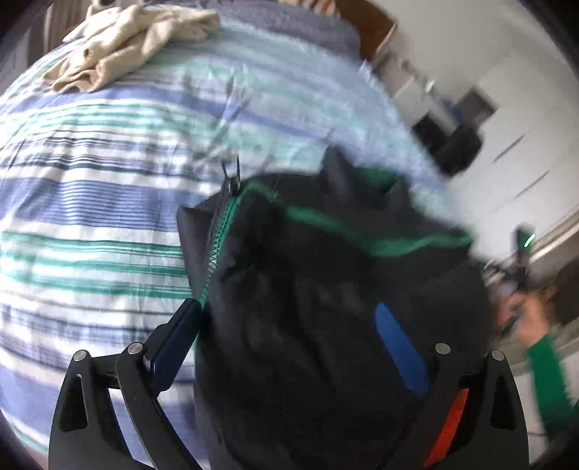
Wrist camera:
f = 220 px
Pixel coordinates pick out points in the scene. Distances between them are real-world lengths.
Please determine how far apart point (x=115, y=267) and point (x=278, y=69) are.
642 millimeters.
Camera-wise, point (x=278, y=69) or point (x=286, y=103), which is closer?
Point (x=286, y=103).
Give me the range from the camera to point (x=419, y=95).
1288 millimeters.
what depth is point (x=98, y=277) at
141 millimeters.
Depth estimate for point (x=165, y=199), please.
204 millimeters.
Point (x=115, y=267) is how far from the camera?
153 millimeters.
Where along the depth axis is point (x=349, y=138), counting from the camera?
462 millimeters.
Tell me how far it is between point (x=349, y=138) and point (x=98, y=277).
517 millimeters.
